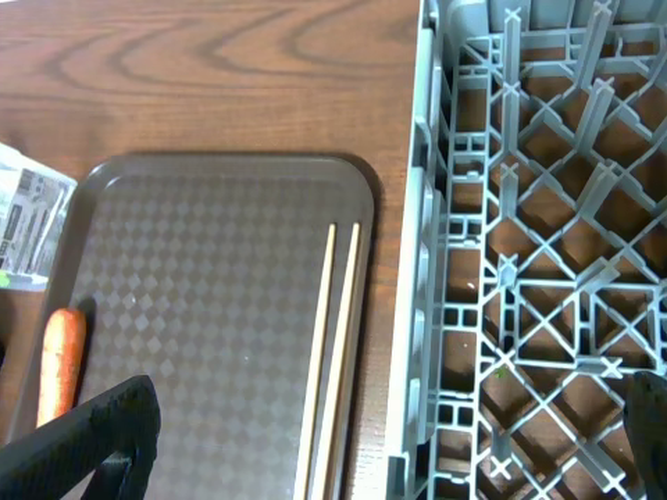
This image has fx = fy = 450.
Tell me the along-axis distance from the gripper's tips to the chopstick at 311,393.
0.194 meters
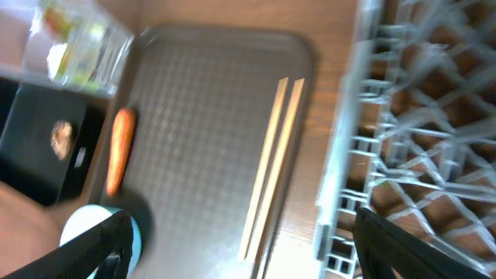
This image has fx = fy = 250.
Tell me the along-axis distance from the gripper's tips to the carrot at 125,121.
0.285 meters
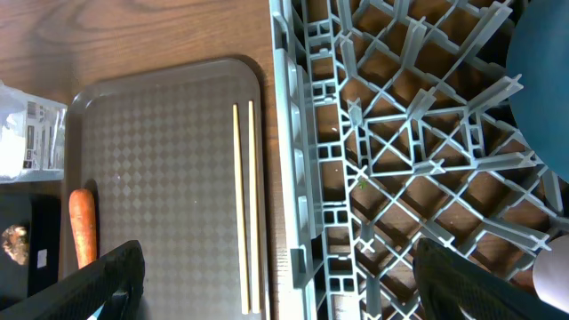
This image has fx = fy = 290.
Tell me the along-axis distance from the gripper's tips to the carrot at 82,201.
0.248 meters
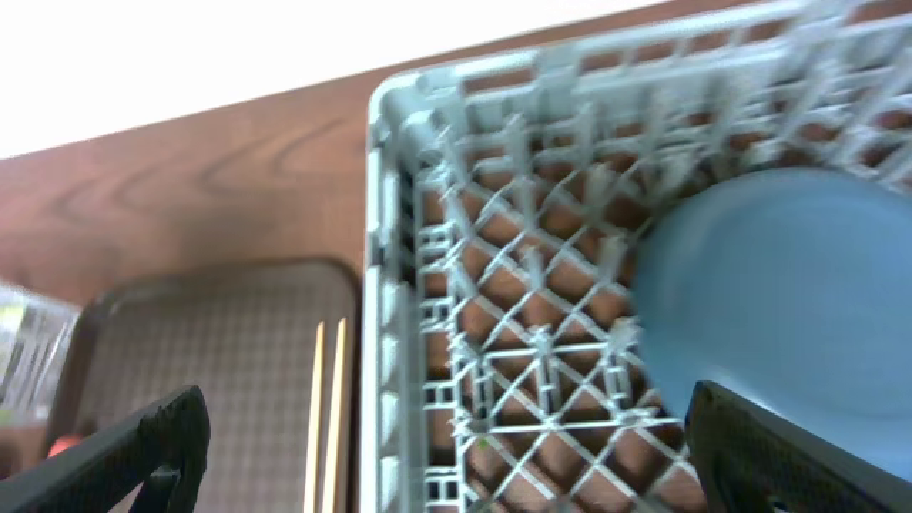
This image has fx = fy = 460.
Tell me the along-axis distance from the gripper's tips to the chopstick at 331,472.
0.187 meters
